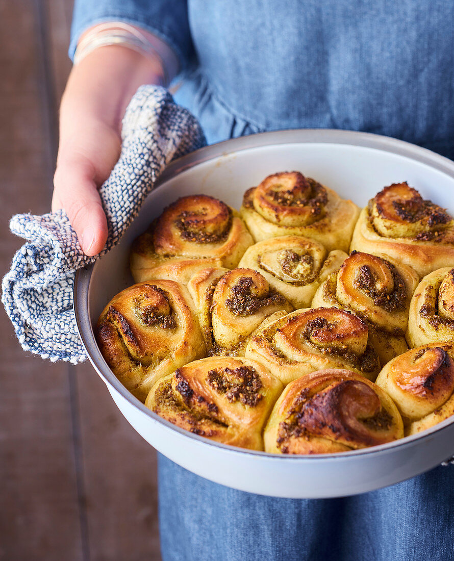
[request] how long is the golden brown bun at [331, 415]
Use centimetres. Tell me briefly.
[reply] 8.0 cm, roughly.
[request] depth from camera for the golden brown bun at [331, 415]
Use centimetres. Tell me briefly.
[reply] About 49.5 cm.
